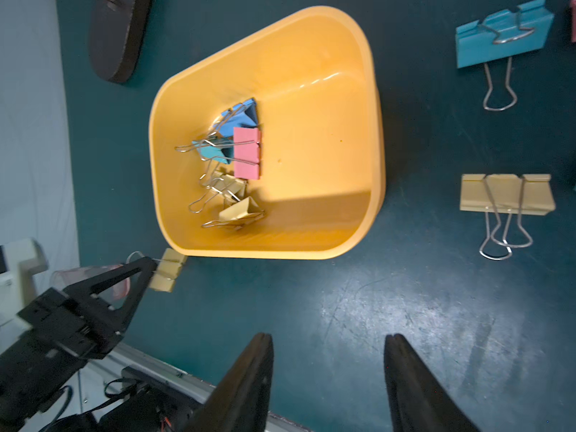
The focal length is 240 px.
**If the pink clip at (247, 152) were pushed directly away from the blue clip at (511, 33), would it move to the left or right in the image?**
left

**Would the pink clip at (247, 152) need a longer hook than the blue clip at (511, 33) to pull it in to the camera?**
yes

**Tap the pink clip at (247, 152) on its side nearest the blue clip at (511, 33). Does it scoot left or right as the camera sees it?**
left

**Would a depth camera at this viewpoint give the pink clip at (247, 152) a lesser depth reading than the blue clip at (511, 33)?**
no

